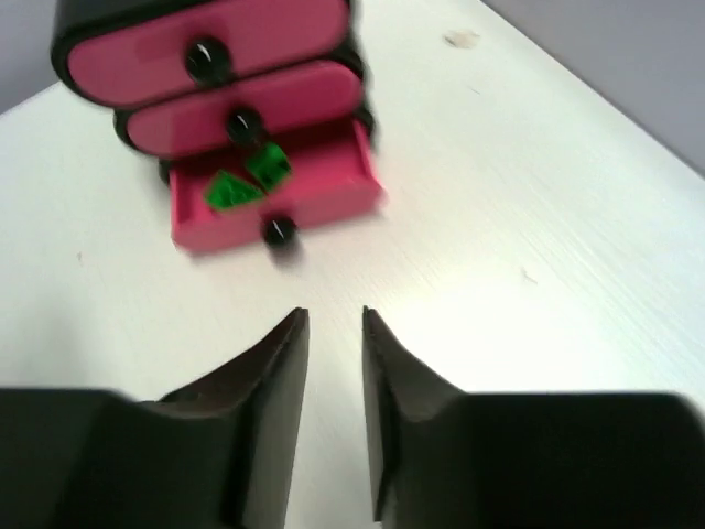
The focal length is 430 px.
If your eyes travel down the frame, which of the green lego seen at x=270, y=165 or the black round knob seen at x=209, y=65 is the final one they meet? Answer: The green lego.
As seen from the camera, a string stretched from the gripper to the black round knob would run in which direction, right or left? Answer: Left.
